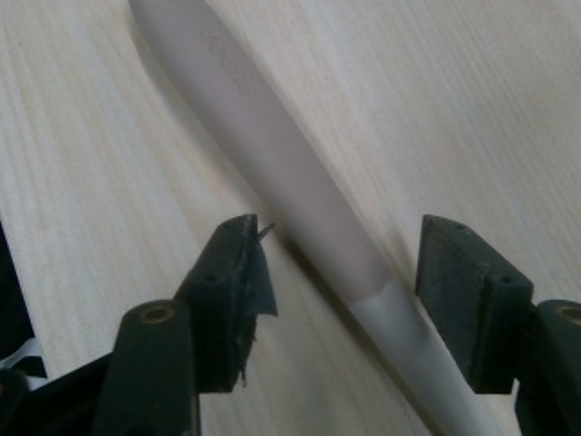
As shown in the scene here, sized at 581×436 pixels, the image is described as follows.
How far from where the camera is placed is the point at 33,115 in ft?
0.406

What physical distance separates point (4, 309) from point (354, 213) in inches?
6.79

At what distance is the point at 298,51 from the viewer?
0.126 meters

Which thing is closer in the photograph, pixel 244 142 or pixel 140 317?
pixel 140 317

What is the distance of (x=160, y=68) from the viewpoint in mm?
126

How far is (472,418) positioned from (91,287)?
106 millimetres

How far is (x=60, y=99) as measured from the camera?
0.408ft

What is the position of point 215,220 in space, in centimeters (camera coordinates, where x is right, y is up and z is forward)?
(-2.2, -0.1, 11.7)

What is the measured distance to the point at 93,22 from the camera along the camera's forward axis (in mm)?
129

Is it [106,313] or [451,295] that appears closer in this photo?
[451,295]

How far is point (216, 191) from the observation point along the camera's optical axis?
11.9cm

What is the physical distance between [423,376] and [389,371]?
13 millimetres

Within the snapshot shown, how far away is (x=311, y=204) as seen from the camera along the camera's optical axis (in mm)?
109

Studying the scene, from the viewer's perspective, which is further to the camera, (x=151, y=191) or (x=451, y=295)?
(x=151, y=191)

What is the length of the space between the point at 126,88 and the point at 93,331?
0.242 feet

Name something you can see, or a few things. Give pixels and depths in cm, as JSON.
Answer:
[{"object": "handle", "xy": [282, 164], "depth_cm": 11.0}]

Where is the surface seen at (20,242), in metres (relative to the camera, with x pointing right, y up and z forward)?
(-0.079, -0.007, 0.117)

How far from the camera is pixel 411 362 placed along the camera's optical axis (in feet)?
0.328
